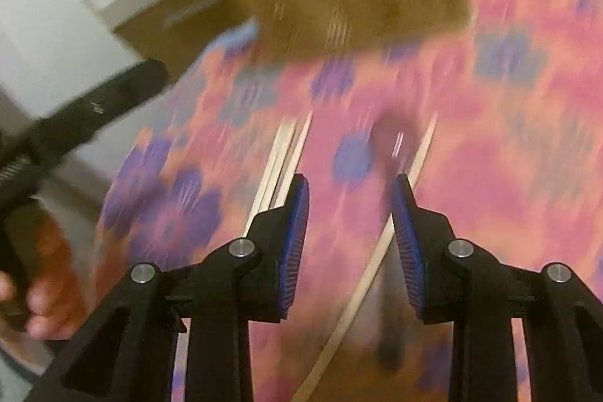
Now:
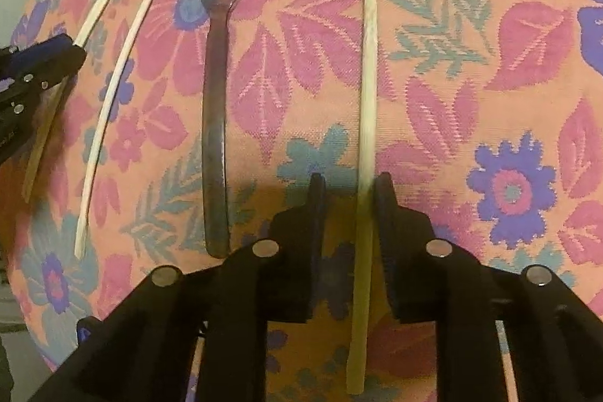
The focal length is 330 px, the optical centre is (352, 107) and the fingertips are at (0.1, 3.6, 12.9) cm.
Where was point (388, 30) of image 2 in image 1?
[523, 174]
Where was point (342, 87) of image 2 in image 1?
[497, 222]
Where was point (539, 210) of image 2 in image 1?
out of view
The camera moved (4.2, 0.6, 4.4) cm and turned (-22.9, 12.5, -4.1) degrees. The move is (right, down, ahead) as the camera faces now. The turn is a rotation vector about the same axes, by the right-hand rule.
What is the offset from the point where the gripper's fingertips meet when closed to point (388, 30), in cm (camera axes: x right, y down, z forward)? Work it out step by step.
In image 1: (523, 174)
Lens distortion: too large to triangulate
Depth ≈ 14.5 cm
Right of the camera = (x - centre x) × depth / focal length = (388 - 352) × 14.5 / 330 = 1.6 cm
Down from the camera = (y - centre y) × depth / focal length = (30 - 107) × 14.5 / 330 = -3.4 cm
From the fingertips = (right, down, depth) - fingertips = (1.6, -3.4, 14.5) - (0.1, 3.6, 12.9) = (1.5, -7.0, 1.6) cm
Between the fingers? no
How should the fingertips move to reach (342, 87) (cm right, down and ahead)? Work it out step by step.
In image 1: (497, 222)
Lens distortion: too large to triangulate
Depth ≈ 14.1 cm
Right of the camera = (x - centre x) × depth / focal length = (342 - 352) × 14.1 / 330 = -0.4 cm
Down from the camera = (y - centre y) × depth / focal length = (87 - 107) × 14.1 / 330 = -0.9 cm
From the fingertips = (right, down, depth) - fingertips = (-0.4, -0.9, 14.1) - (0.1, 3.6, 12.9) = (-0.5, -4.5, 1.2) cm
Between the fingers? no
